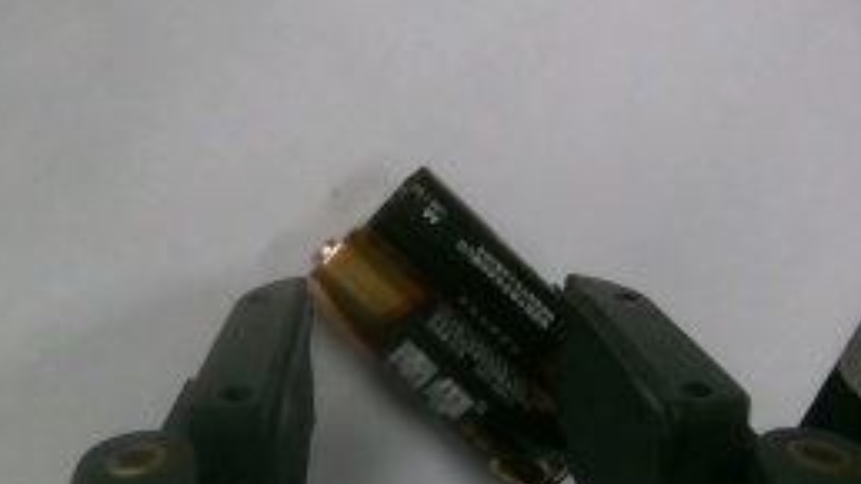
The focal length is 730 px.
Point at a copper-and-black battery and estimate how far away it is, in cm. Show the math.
Pixel: (432, 295)
Edge pixels: (414, 393), (532, 271)
Apparent size = √((532 − 414)² + (393 − 271)²) = 170 px
True size ≈ 2.7 cm
Depth = focal length × true size ÷ apparent size = 730 × 2.7 ÷ 170 = 11.6 cm
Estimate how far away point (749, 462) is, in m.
0.07
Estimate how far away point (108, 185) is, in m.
0.11
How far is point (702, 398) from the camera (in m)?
0.07
